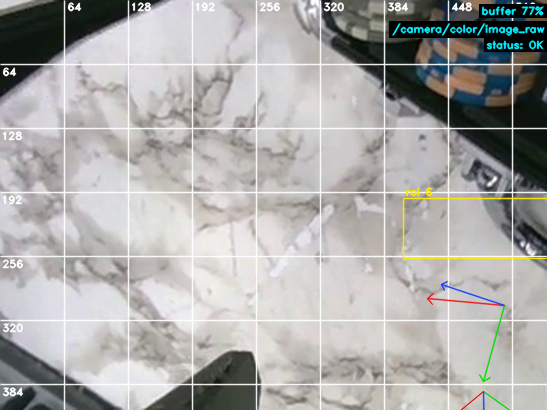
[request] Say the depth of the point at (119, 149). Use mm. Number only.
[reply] 481
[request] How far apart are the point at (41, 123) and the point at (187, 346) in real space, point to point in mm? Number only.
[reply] 191
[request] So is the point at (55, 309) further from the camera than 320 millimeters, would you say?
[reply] yes
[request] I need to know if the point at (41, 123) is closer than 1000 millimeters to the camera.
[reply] yes
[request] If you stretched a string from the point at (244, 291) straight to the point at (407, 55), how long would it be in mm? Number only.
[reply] 190
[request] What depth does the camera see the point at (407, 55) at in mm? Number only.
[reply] 253
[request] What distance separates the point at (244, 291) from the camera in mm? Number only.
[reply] 408
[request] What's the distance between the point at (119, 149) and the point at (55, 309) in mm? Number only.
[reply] 159
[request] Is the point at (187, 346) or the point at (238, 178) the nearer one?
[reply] point at (238, 178)
